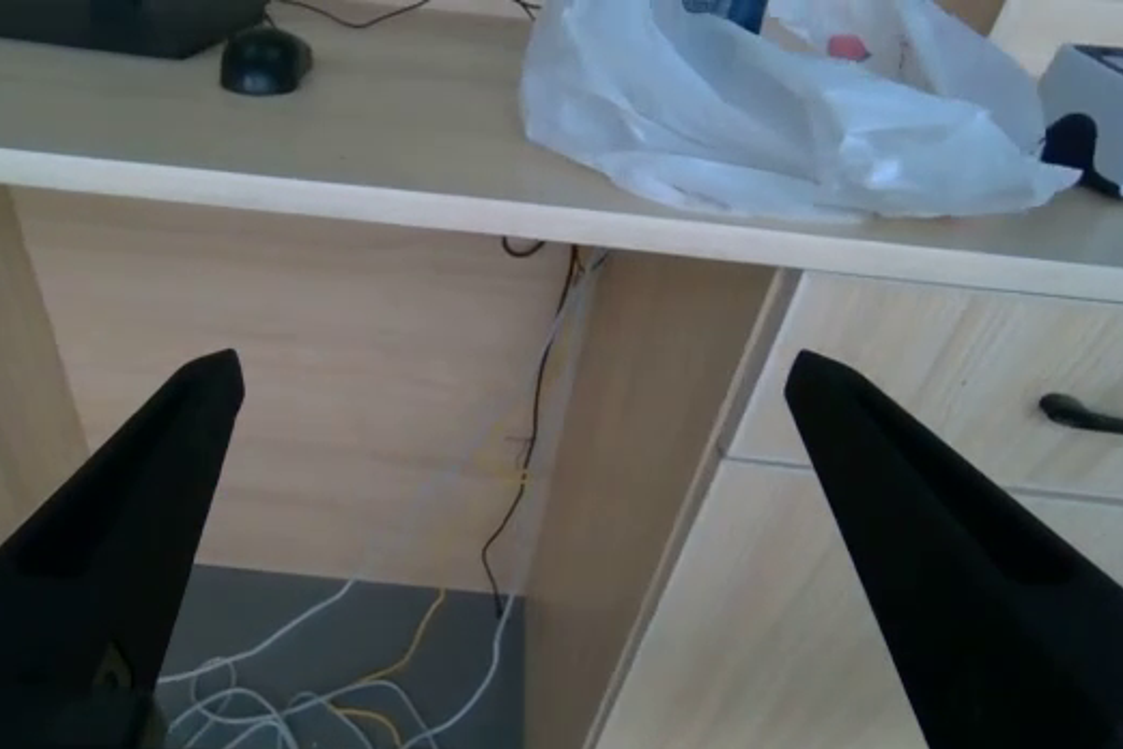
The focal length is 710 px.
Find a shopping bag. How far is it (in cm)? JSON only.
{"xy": [792, 97], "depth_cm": 29.6}
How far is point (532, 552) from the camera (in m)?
1.138
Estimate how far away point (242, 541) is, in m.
1.236
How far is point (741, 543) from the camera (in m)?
0.490
